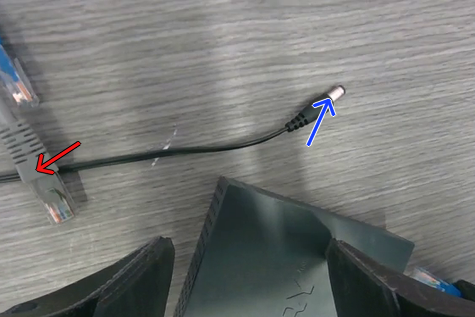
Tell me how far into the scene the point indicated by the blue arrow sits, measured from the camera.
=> roughly 15.5 cm
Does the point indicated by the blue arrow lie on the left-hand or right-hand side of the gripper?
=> right
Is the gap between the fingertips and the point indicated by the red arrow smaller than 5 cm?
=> no
